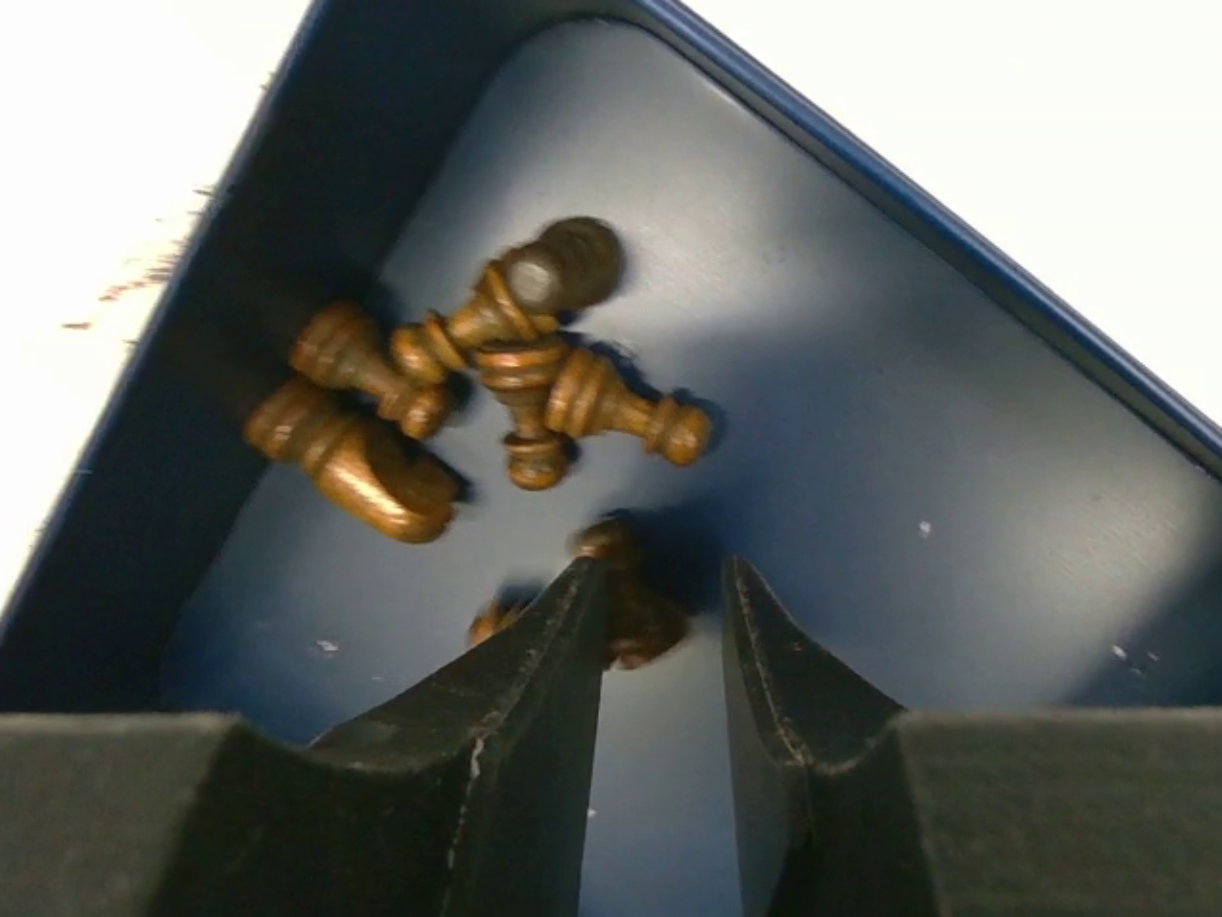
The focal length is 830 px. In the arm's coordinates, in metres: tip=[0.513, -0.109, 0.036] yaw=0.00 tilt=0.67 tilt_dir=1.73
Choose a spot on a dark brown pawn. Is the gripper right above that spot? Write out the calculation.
Dark brown pawn: pixel (517, 363)
Where the gripper would land: (673, 551)
Error right in the picture ≈ -0.024 m
Error up in the picture ≈ 0.038 m
Picture right, in the arm's axes = (cos(yaw), sin(yaw)) = (cos(0.00), sin(0.00)) = (1.000, 0.000)
Picture up, in the arm's axes = (-sin(yaw), cos(yaw)) = (0.000, 1.000)
Move = error right × picture right + error up × picture up = -0.024 × (1.000, 0.000) + 0.038 × (0.000, 1.000) = (-0.024, 0.038) m
New position = tip + move = (0.513, -0.109) + (-0.024, 0.038) = (0.489, -0.071) m
Length of the move = √((-0.024)² + 0.038²) = 0.045 m
Lined up (within 0.02 m)? 0.045 ≥ 0.02, so no
